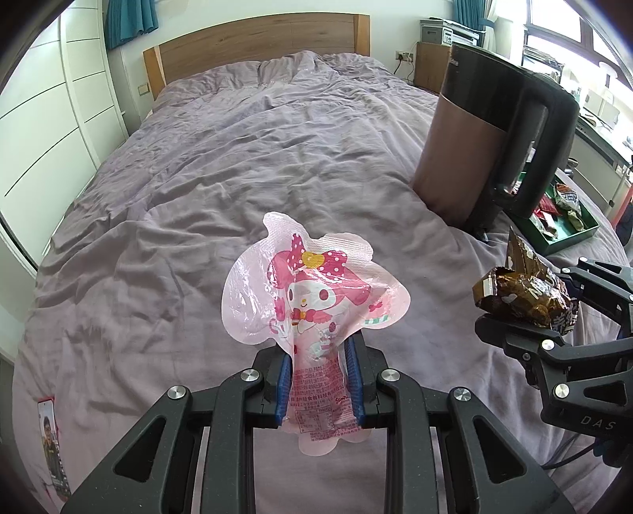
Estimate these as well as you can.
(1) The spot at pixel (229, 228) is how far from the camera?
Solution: About 0.266 metres.
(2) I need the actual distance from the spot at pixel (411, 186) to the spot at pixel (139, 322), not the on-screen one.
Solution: About 0.380 metres.
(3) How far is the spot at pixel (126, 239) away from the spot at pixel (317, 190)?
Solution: About 0.272 metres.
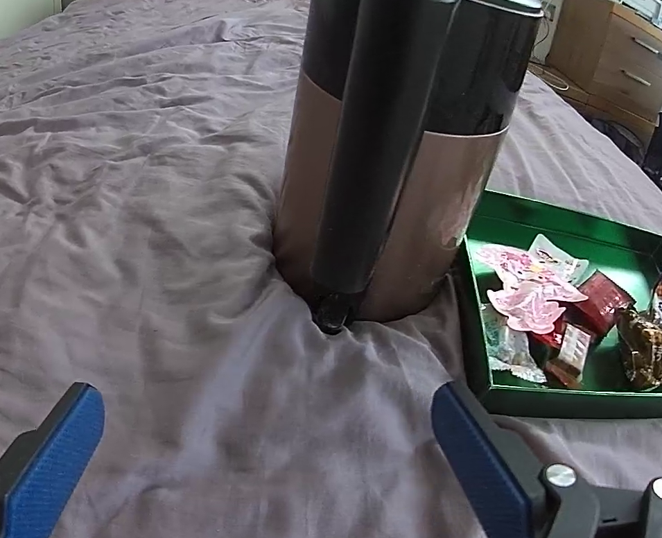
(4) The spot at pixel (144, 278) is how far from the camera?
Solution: About 0.279 metres.
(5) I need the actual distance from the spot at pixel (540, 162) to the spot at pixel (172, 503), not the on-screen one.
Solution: About 0.549 metres.
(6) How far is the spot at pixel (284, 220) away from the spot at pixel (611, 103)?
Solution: About 1.786 metres.
